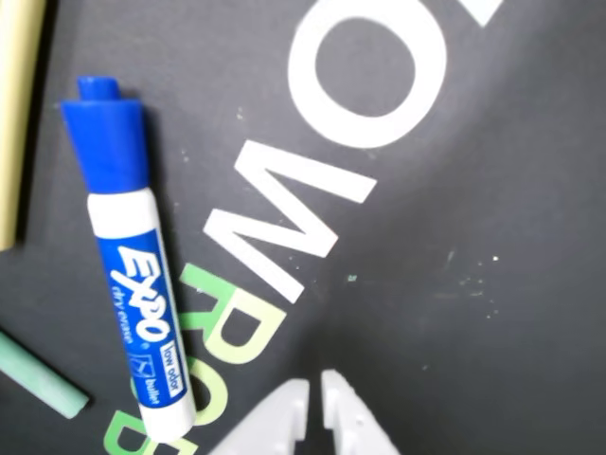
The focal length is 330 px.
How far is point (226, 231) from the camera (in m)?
0.106
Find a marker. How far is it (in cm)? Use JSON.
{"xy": [104, 122], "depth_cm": 8.0}
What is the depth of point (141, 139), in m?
0.088
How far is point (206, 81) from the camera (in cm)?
9.0
